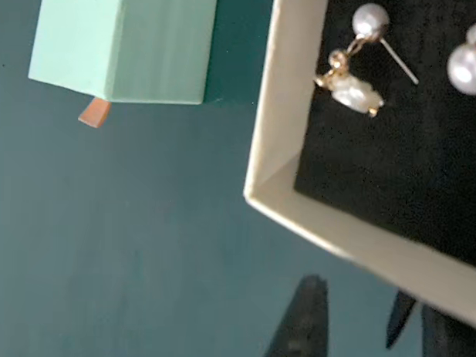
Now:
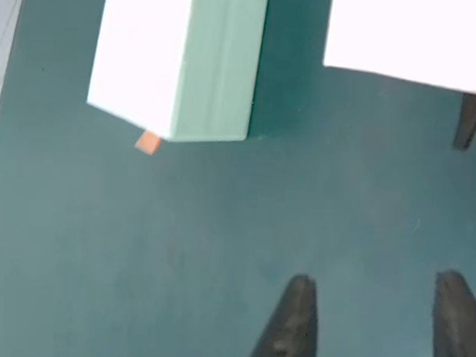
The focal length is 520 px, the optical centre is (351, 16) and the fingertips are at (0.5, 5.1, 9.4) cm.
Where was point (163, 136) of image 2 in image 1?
[105, 99]
